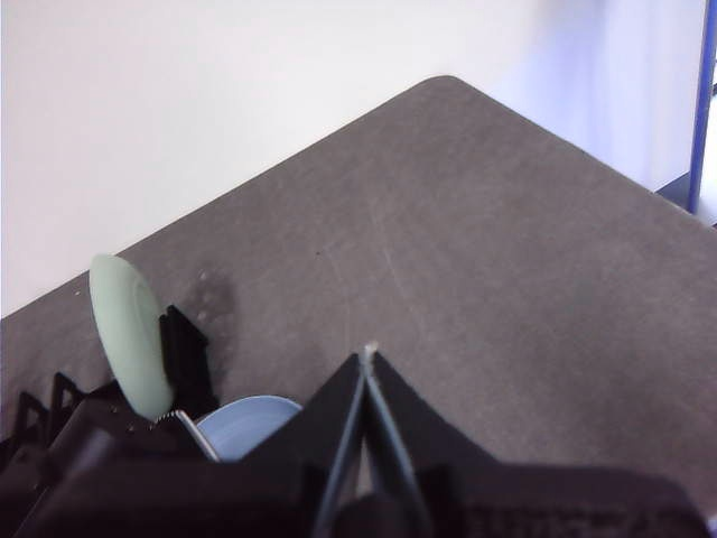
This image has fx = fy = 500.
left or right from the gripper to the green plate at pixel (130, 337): Left.
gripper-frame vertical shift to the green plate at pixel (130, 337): 16 centimeters down.
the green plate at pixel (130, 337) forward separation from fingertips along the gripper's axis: 31 centimeters.
